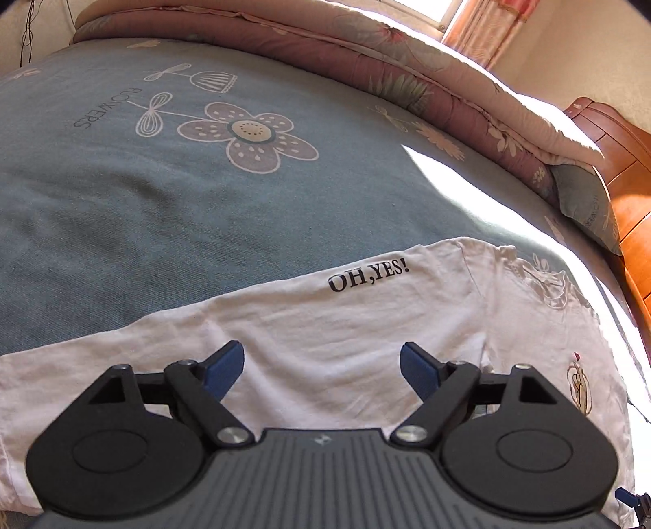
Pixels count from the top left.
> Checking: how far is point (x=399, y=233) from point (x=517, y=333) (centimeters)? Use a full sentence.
Measured point to point, point (x=399, y=233) and point (x=517, y=333) are 18.2 centimeters apart.
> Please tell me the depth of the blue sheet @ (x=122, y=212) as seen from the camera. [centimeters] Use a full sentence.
The depth of the blue sheet @ (x=122, y=212) is 20.2 centimeters.
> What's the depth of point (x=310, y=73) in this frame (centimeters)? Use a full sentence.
The estimated depth of point (x=310, y=73) from the camera is 63.4 centimeters.
